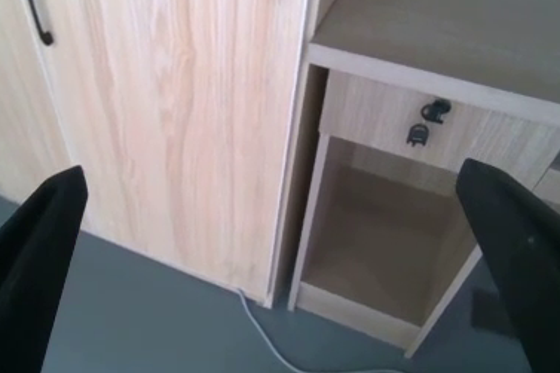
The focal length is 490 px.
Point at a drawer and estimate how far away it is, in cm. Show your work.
Location: (370, 109)
Endpoints: (324, 102), (550, 161)
Size in the image = √((550 − 324)² + (161 − 102)²) = 234 px
Actual size ≈ 29.0 cm
Distance = focal length × actual size / size in the image = 490 × 29.0 / 234 = 60.7 cm
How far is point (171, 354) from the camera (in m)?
1.124
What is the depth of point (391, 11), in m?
0.664
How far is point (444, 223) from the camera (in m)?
1.170
